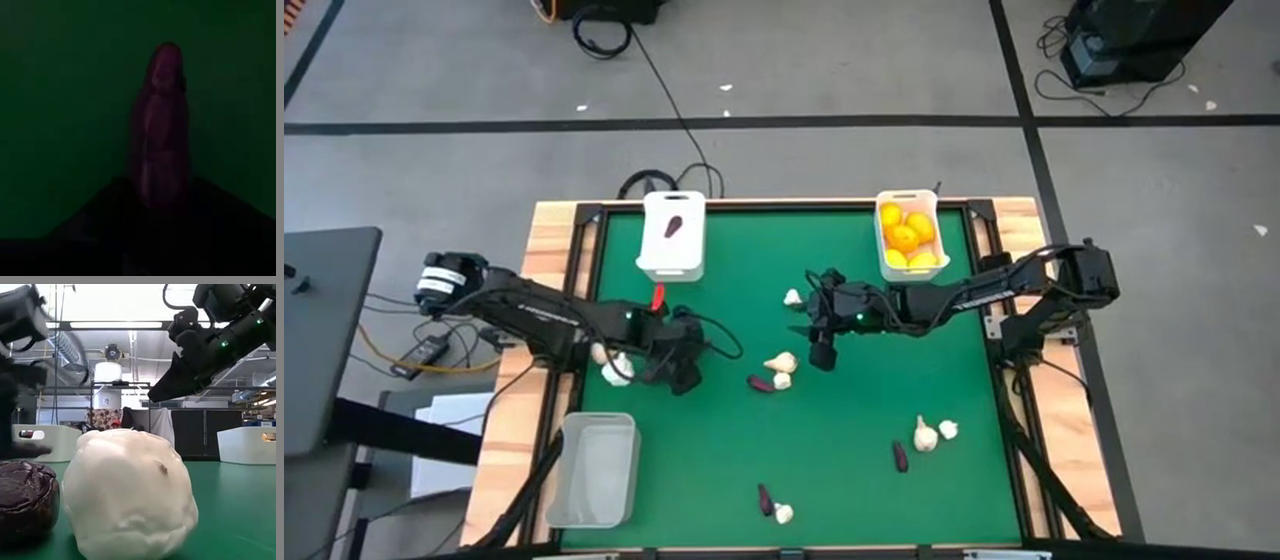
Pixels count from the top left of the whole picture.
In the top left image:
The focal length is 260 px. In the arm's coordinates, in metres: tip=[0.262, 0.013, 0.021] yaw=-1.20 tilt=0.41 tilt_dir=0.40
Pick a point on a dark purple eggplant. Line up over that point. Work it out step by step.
Dark purple eggplant: at (159, 135)
Spot straight below the gripper: (161, 189)
Offset right in the image ≈ -0.002 m
Offset up in the image ≈ 0.022 m
Image right, in the arm's axes = (cos(yaw), sin(yaw)) = (cos(-1.20), sin(-1.20)) = (0.362, -0.932)
Image up, in the arm's axes = (-sin(yaw), cos(yaw)) = (0.932, 0.362)
Move = offset right × image right + offset up × image up = -0.002 × (0.362, -0.932) + 0.022 × (0.932, 0.362) = (0.020, 0.010) m
Target = tip + move = (0.262, 0.013) + (0.020, 0.010) = (0.282, 0.023) m
Length of the move = √(0.020² + 0.010²) = 0.022 m
Lined up to begin with (within 0.02 m)? 0.022 ≥ 0.02, so no
